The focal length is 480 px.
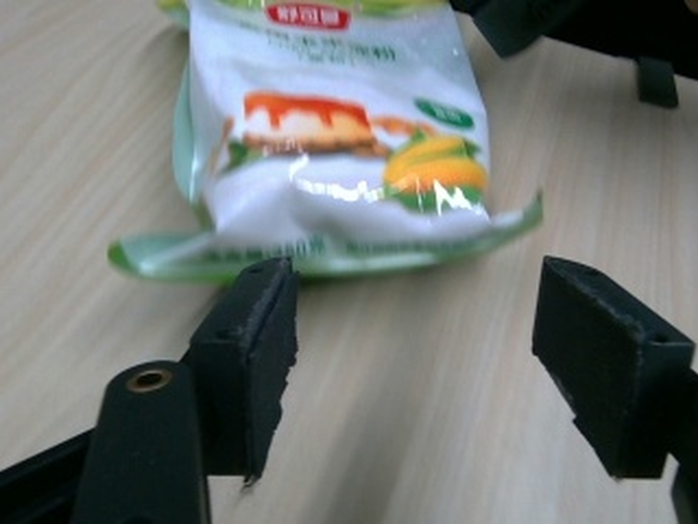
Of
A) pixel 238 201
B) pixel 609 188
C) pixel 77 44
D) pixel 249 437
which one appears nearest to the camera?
pixel 249 437

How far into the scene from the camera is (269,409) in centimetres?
7.7

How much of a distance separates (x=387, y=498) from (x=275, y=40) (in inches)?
6.94

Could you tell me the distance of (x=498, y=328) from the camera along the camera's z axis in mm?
173

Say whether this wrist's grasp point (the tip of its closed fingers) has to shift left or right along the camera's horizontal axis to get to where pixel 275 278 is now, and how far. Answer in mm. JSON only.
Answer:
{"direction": "left", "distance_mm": 29}

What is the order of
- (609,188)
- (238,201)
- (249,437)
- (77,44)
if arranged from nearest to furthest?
1. (249,437)
2. (238,201)
3. (609,188)
4. (77,44)

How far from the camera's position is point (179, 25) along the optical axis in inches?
10.57

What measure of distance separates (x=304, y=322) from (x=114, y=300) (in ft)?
0.22

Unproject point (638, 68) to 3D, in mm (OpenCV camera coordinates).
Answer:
(173, -116, 272)

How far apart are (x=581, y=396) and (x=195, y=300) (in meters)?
0.14

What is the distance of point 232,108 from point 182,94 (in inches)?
1.74

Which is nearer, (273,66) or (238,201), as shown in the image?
(238,201)

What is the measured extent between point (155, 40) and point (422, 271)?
19.7cm

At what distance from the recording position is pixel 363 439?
5.86 inches

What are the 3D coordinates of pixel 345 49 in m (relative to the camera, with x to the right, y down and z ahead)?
(-0.001, -0.091, 0.203)

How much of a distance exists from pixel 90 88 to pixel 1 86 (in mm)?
40

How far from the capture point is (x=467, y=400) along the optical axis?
157 millimetres

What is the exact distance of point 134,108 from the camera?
0.23 meters

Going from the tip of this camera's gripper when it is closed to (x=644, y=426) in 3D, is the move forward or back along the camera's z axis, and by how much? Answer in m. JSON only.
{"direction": "back", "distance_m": 0.044}

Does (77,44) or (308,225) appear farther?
(77,44)

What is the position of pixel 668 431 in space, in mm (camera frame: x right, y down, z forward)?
(48, 26, 68)

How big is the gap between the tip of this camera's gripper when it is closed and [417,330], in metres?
0.06

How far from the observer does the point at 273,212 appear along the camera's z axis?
0.14 metres

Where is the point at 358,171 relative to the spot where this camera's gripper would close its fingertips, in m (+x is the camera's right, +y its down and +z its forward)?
(-0.013, -0.035, 0.031)

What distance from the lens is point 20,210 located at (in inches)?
7.61

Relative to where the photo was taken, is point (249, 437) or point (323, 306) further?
point (323, 306)

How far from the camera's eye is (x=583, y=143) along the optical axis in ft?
0.77
